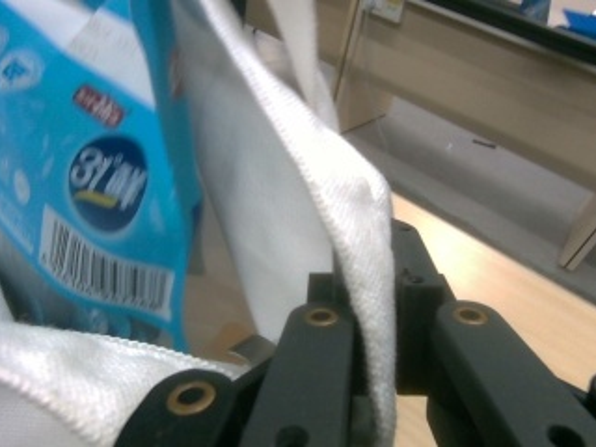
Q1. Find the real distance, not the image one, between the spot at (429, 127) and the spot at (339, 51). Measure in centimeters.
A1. Straight line: 84 cm.

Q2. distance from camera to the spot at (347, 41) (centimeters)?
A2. 169 cm.

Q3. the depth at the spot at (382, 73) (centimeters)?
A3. Roughly 168 cm from the viewpoint.

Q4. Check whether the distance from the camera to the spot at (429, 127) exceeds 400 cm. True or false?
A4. False

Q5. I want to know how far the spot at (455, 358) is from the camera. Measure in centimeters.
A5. Close to 6 cm.

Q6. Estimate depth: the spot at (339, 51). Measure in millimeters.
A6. Maybe 1735 mm.

